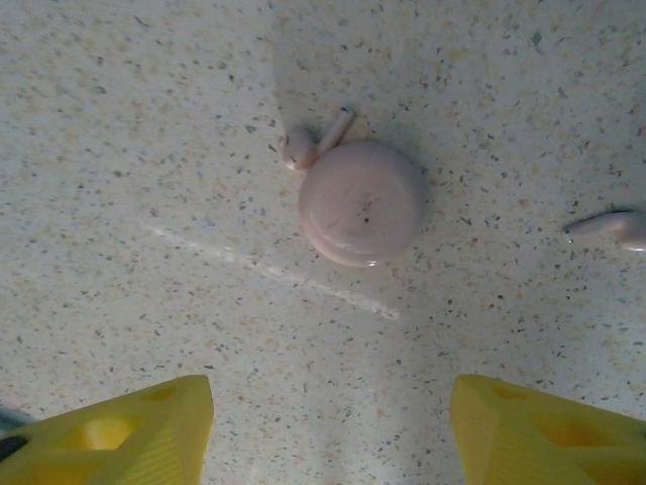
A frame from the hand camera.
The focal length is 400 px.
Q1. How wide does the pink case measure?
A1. Approx. 4.7 cm

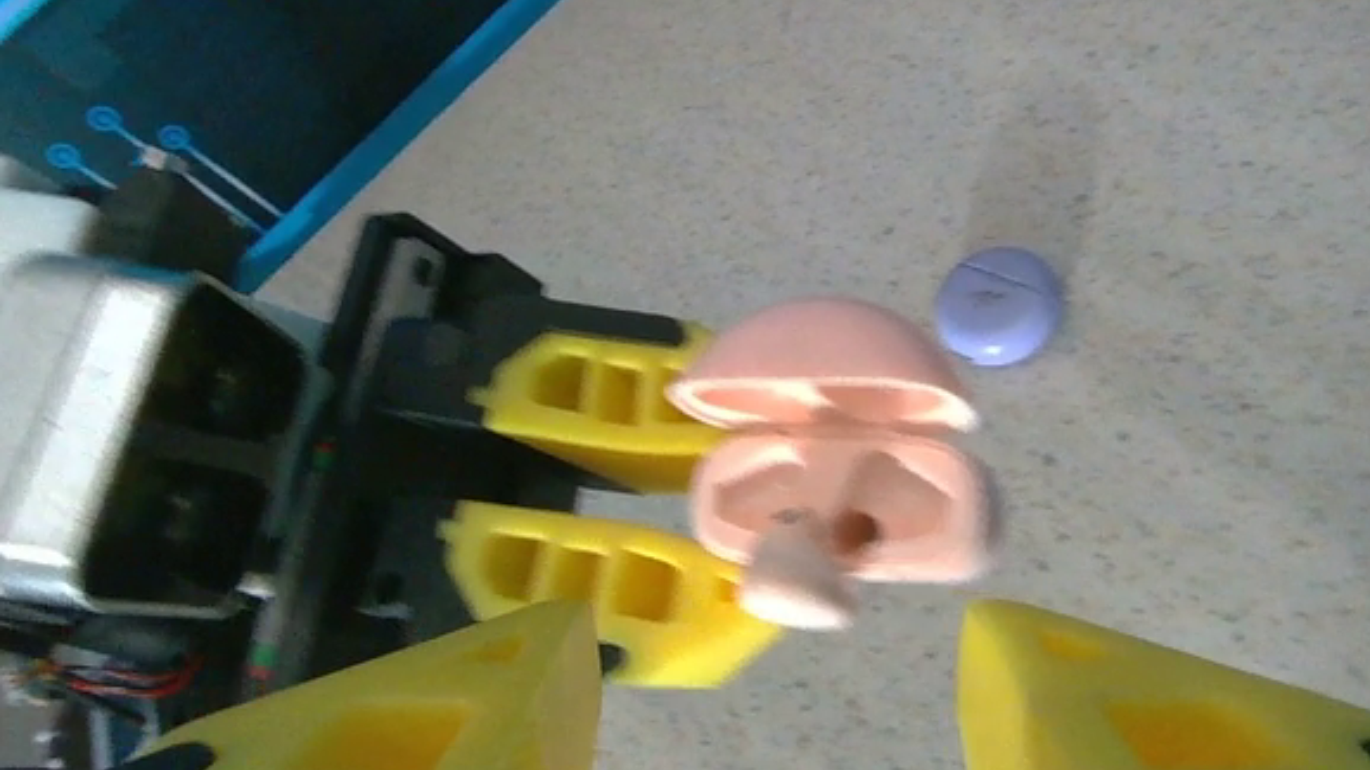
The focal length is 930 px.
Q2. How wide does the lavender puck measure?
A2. Approx. 4.8 cm

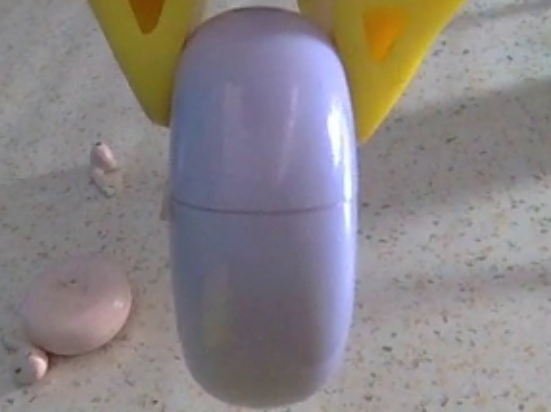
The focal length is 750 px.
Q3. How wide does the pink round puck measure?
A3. Approx. 5.0 cm

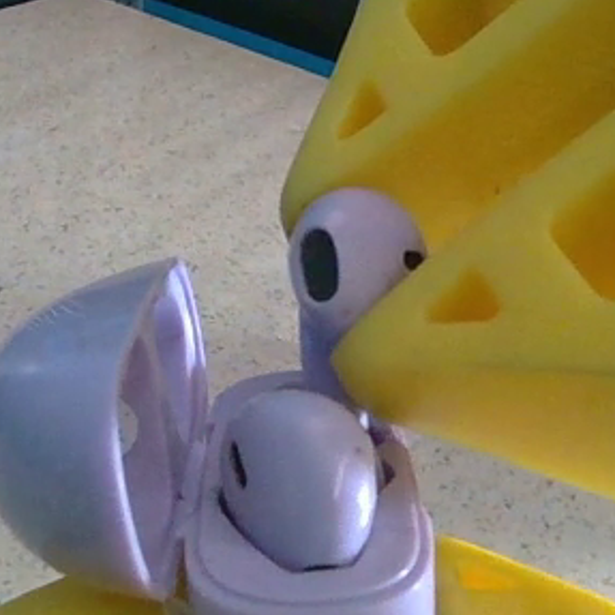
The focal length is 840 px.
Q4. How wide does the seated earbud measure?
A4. Approx. 1.3 cm

